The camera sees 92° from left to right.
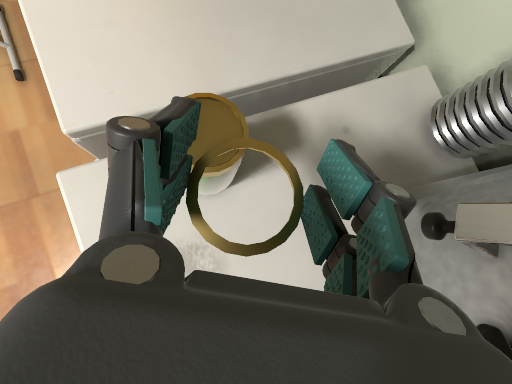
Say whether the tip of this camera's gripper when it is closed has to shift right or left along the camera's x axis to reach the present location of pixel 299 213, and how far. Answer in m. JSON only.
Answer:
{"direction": "right", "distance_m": 0.026}

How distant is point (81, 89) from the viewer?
0.30 m

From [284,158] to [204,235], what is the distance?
67mm

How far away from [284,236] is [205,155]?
6.6 cm

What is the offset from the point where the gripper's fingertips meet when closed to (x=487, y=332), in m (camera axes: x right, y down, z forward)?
(0.157, 0.105, 0.038)

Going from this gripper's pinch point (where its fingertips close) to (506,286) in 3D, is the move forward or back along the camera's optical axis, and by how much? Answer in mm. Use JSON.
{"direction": "forward", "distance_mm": 38}

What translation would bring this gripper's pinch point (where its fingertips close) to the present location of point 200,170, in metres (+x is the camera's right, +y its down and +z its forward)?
(-0.032, -0.003, 0.012)

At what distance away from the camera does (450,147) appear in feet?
1.20

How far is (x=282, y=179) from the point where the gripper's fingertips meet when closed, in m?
0.20

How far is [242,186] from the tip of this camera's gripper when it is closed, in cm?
18.8

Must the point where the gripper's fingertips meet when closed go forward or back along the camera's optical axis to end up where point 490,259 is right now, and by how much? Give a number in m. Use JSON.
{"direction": "forward", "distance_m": 0.050}

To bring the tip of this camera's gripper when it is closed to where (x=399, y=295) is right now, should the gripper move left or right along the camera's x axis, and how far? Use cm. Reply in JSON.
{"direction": "right", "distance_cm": 2.8}

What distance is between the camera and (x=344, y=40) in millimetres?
388

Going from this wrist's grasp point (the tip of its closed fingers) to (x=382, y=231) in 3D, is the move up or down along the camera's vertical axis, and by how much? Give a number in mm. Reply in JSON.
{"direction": "down", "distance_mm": 21}

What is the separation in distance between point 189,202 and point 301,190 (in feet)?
0.22

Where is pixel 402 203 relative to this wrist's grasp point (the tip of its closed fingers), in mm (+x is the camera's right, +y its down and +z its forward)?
(52, 13, -42)

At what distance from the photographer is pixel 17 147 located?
1029 millimetres

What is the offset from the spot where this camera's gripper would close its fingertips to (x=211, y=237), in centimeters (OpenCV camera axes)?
(-2.5, 3.4, 0.7)

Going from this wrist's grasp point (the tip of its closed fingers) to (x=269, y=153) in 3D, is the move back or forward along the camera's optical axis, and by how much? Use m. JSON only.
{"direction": "forward", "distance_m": 0.022}

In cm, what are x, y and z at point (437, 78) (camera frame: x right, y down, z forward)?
(32.3, -20.2, 43.7)
